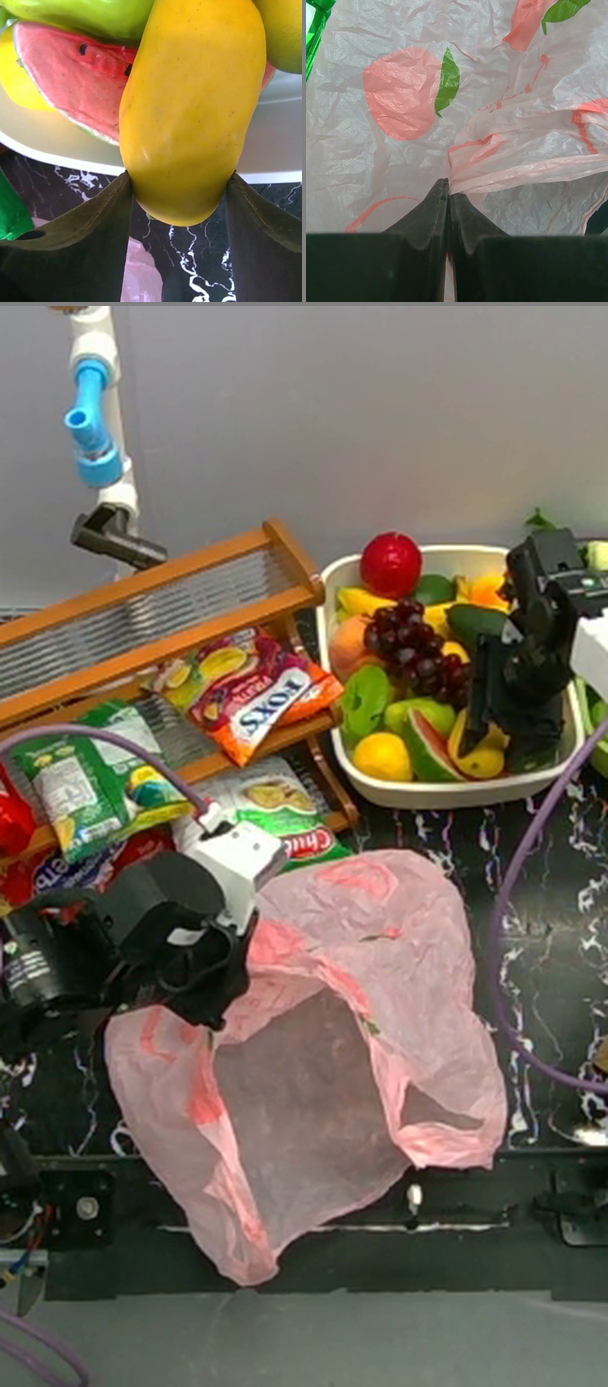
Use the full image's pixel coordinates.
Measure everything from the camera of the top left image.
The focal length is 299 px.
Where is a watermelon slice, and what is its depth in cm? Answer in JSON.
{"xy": [74, 75], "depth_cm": 14.6}
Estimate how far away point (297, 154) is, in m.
0.167
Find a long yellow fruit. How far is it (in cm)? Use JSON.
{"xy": [194, 88], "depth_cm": 11.5}
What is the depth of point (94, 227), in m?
0.079
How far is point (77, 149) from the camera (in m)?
0.200
